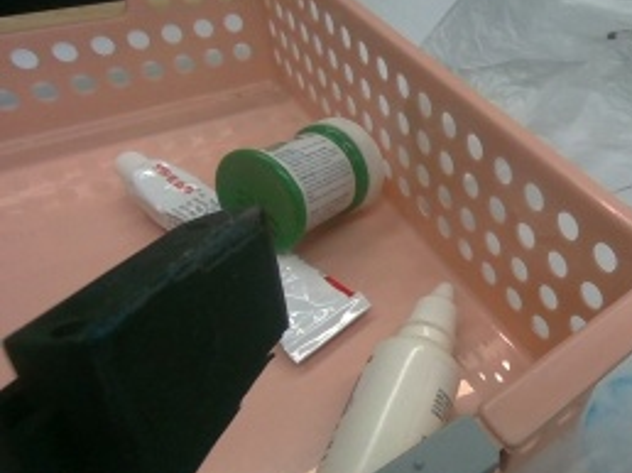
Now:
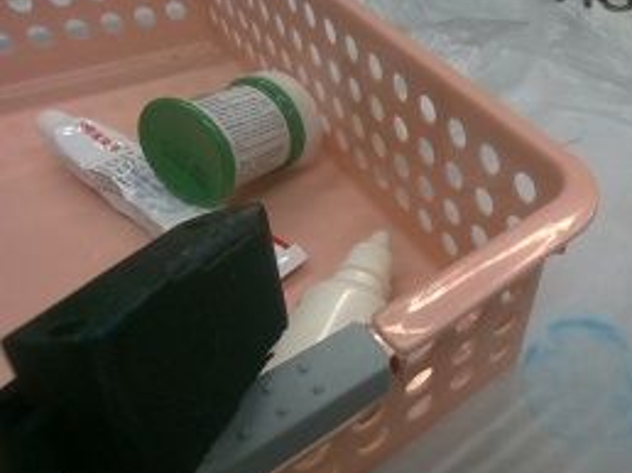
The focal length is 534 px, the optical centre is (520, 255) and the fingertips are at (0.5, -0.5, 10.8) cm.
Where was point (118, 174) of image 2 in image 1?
[190, 216]
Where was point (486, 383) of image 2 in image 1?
[548, 443]
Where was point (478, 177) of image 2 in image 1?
[554, 241]
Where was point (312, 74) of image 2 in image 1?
[378, 123]
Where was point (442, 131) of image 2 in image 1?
[517, 193]
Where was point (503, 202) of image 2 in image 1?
[578, 268]
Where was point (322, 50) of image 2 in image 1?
[392, 102]
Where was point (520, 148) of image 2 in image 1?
[603, 220]
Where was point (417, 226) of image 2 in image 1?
[479, 277]
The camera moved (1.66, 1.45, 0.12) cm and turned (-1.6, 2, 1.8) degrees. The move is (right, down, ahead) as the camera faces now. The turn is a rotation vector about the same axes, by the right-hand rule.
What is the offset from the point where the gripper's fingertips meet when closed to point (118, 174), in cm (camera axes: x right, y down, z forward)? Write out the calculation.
Match in image 1: (190, 216)
Lens distortion: small
Corrected for the turn = (190, 216) rotated by (1.6, -2, -1.8) degrees = (162, 211)
Disparity in x = 162 - 118 = 44 px
Pixels from centre = 162 - 520 = -358 px
Depth = (focal length · move right - pixels from centre · move ahead) / disparity = (534 · 1.66 - (-358) · 0.12) / 44 = (886.44 - (-42.96)) / 44 = 929.4 / 44 = 21.1 cm
Right of the camera ≈ -16.1 cm
Down from the camera ≈ -3.3 cm
From the fingertips = (right, down, depth) - fingertips = (-16.1, -3.3, 21.1) - (0.5, -0.5, 10.8) = (-16.6, -2.8, 10.3) cm
If I closed now, would that point be between the fingertips? no
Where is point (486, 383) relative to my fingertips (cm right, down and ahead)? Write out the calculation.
Match in image 1: (548, 443)
Lens distortion: small
Corrected for the turn = (548, 443) rotated by (1.6, -2, -1.8) degrees = (535, 425)
Disparity in x = 535 - 486 = 49 px
Pixels from centre = 535 - 520 = 15 px
Depth = (focal length · move right - pixels from centre · move ahead) / disparity = (534 · 1.66 - 15 · 0.12) / 49 = (886.44 - 1.8) / 49 = 884.64 / 49 = 18.1 cm
Right of the camera = (x - centre x) · depth / focal length = (486 - 520) · 18.1 / 534 = -1.2 cm
Down from the camera = (y - centre y) · depth / focal length = (383 - 255) · 18.1 / 534 = 4.3 cm
From the fingertips = (right, down, depth) - fingertips = (-1.2, 4.3, 18.1) - (0.5, -0.5, 10.8) = (-1.7, 4.8, 7.3) cm
If I closed now, would that point be between the fingertips? no
